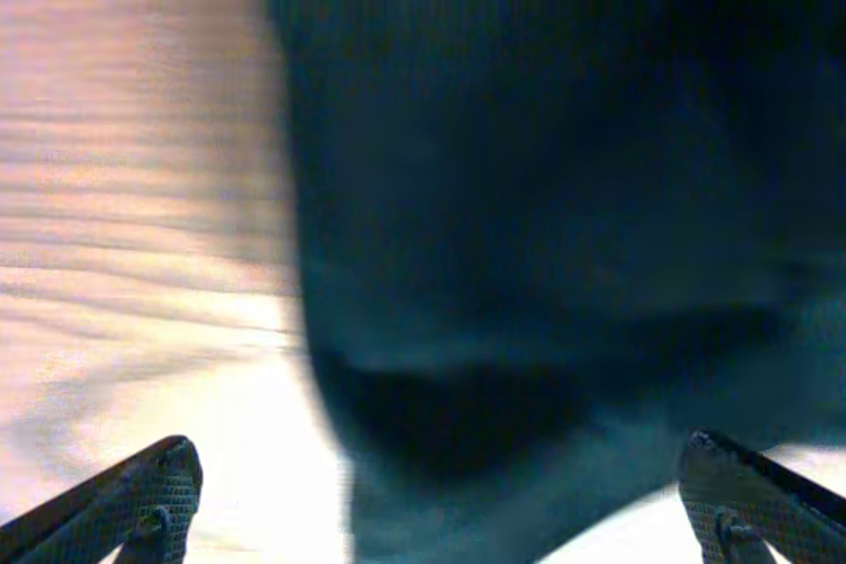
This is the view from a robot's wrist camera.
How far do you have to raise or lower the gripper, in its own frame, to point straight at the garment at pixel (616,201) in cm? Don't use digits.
Four centimetres up.
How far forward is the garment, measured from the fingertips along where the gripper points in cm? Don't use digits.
Four centimetres.
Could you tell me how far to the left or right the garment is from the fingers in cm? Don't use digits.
Four centimetres to the right.
